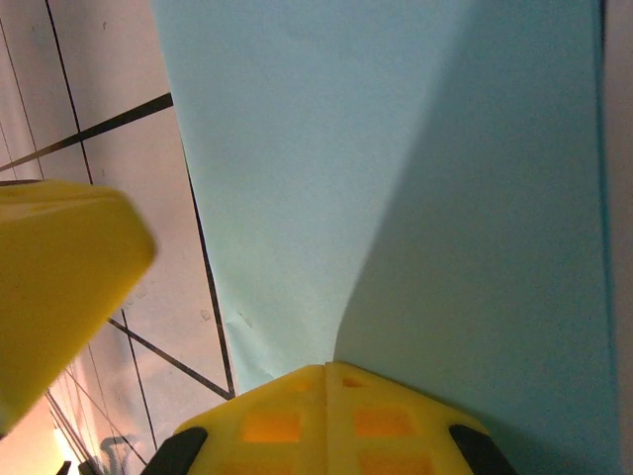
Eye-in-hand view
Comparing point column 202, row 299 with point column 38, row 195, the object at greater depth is point column 202, row 299.
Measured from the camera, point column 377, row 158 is 7 cm away.
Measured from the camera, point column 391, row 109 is 7 cm away.
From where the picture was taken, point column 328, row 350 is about 9 cm away.
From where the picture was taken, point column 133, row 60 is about 13 cm away.
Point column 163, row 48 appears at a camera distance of 11 cm.
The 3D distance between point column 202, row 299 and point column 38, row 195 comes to 6 cm.
